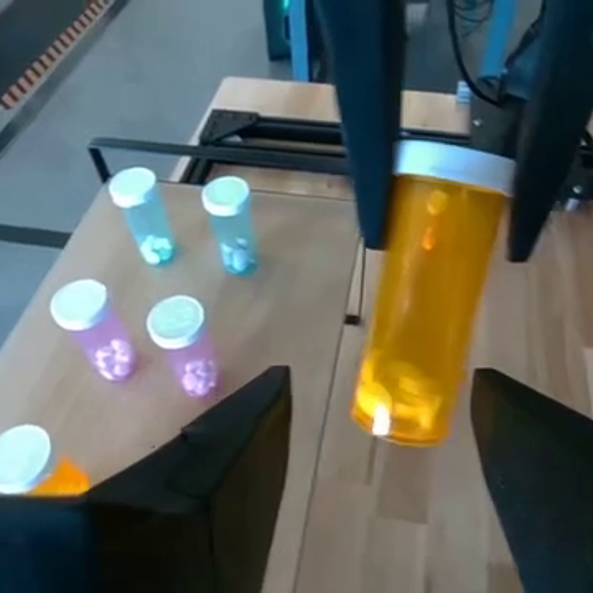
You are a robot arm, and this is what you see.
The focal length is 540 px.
- If the picture loses rows of pixels from its top, does the white cap located at (18, 460) outlast the pale pink bottle located at (81, 312)?
- Yes.
- In a Cartesian frame with y pointing up over the image, would subtracting the y of the pale pink bottle located at (81, 312) from the y of the white cap located at (18, 460) give a positive or negative number?
- Negative.
- If you swept your gaze across the photo from one side edge to the other, which edge, left or right, should you start from to reach the pale pink bottle located at (81, 312) as late as possible?
- Right.
- After swapping the positions of the white cap located at (18, 460) and the orange bottle located at (450, 178) in an editor, which side of the white cap located at (18, 460) is the orange bottle located at (450, 178) on, right or left?
- Left.
- If someone looked at this image through the back of the sheet, on which side of the orange bottle located at (450, 178) would they see the pale pink bottle located at (81, 312), left or right?
- Right.
- If an object sitting exactly at the photo's centre swapped places with the white cap located at (18, 460), which way would the white cap located at (18, 460) move, left or right?
- Right.
